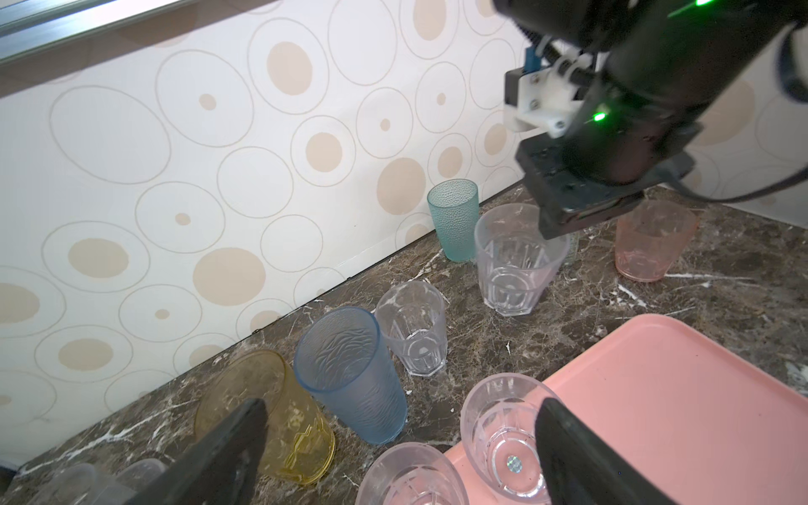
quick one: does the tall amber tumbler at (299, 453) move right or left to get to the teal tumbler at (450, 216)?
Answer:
right
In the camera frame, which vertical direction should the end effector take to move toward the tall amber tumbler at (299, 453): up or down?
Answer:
down
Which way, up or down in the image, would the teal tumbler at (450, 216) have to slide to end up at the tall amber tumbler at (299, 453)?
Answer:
down
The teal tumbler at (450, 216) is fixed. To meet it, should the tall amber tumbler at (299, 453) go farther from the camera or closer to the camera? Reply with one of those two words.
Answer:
farther
